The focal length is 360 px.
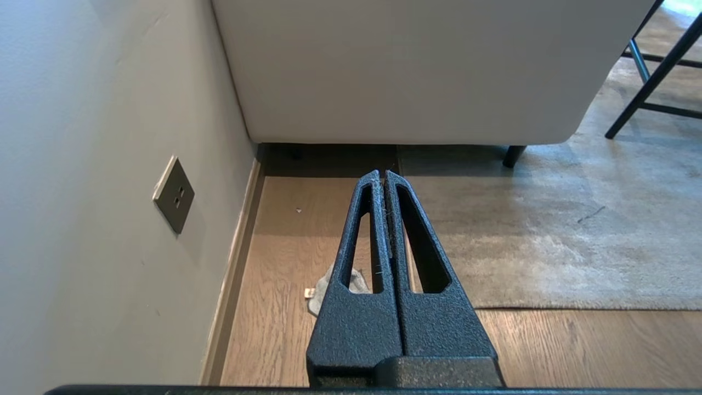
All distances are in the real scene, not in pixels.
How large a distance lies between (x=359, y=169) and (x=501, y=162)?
17.08 inches

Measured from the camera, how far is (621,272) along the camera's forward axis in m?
0.857

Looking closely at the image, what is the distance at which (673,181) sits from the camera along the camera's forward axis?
1.052 metres

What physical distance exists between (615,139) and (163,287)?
135.6cm

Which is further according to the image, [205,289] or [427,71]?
[427,71]

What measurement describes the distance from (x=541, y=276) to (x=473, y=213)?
0.223 meters

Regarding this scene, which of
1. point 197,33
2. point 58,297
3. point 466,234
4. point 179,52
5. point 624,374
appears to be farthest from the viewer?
point 466,234

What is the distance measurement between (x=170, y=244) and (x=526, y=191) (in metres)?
0.914

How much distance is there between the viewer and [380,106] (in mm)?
840

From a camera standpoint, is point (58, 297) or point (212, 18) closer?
point (58, 297)

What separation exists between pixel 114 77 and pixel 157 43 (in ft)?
0.390

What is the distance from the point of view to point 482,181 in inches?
40.96

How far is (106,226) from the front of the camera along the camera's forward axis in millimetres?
383

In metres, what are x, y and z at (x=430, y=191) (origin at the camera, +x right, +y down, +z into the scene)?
(0.221, -0.037, 1.013)

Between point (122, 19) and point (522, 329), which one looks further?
point (522, 329)

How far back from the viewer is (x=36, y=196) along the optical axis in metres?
0.295

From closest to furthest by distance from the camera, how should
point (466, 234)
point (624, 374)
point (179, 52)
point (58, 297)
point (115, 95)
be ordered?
point (58, 297), point (115, 95), point (179, 52), point (624, 374), point (466, 234)

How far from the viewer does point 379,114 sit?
86.0 centimetres

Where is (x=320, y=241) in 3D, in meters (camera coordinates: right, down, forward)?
(-0.080, 0.094, 0.916)

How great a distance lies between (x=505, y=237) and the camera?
0.915m

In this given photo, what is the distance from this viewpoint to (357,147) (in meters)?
1.130

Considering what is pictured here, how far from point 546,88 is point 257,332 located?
32.98 inches

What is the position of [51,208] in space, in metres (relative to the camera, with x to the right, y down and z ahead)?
(-0.262, 0.003, 0.310)
